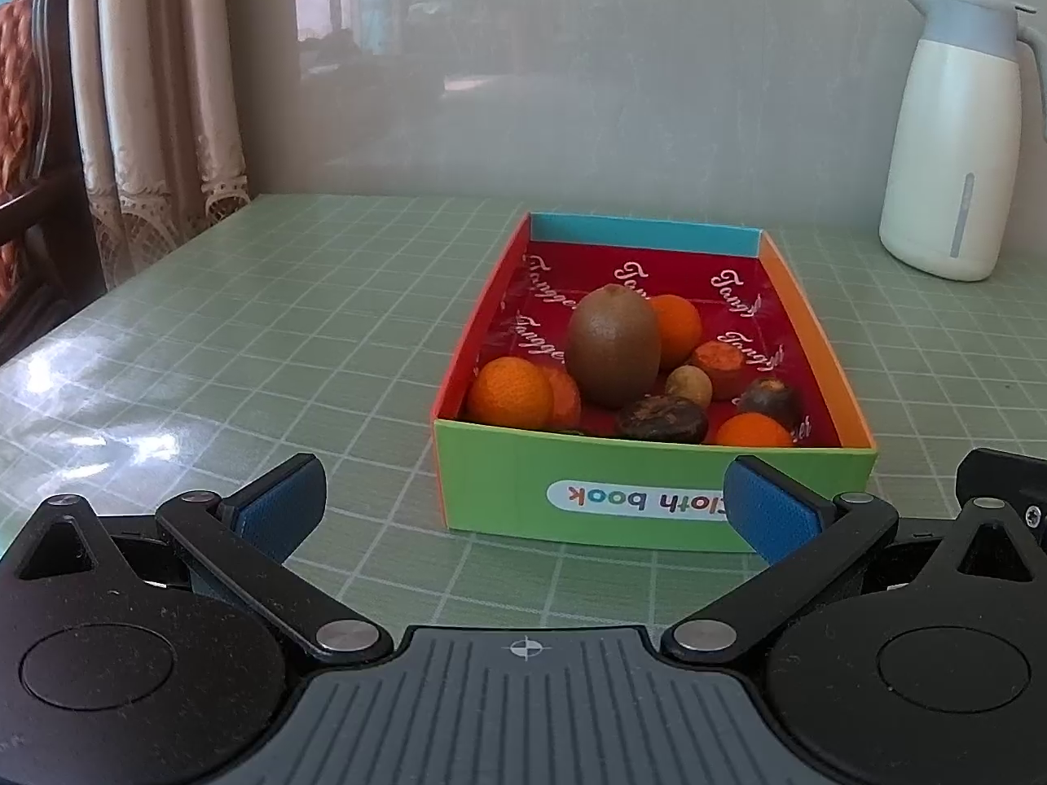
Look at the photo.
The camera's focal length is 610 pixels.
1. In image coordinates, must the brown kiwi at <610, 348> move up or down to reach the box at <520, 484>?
down
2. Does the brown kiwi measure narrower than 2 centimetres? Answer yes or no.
no
